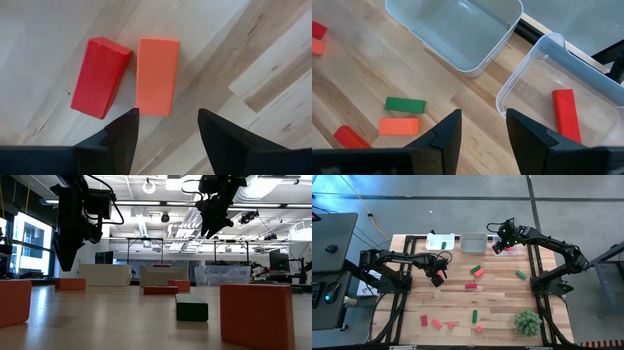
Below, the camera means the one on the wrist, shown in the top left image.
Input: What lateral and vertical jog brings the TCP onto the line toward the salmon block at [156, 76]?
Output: 10 mm to the left; 24 mm up
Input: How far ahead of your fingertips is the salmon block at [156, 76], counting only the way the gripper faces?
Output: around 16 mm
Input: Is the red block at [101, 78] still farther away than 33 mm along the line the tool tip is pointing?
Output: no
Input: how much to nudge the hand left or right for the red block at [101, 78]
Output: 51 mm to the left
